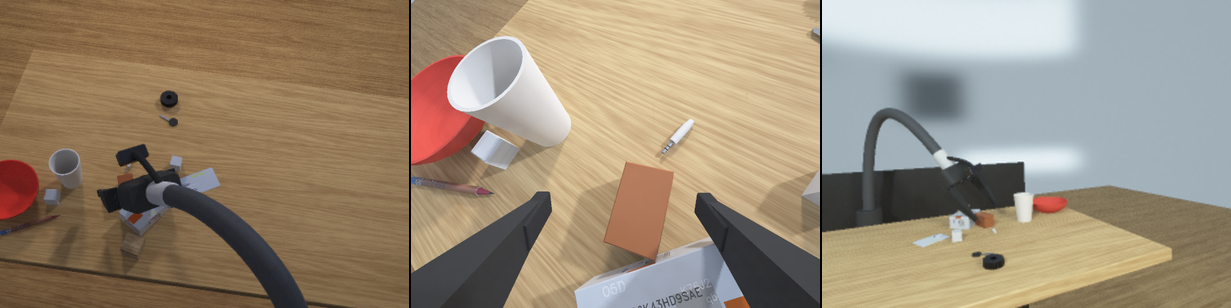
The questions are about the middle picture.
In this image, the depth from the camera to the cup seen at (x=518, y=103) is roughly fourteen centimetres.
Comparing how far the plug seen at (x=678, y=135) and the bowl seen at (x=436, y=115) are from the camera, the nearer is the plug.
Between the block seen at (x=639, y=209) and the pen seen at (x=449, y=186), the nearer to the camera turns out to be the block.
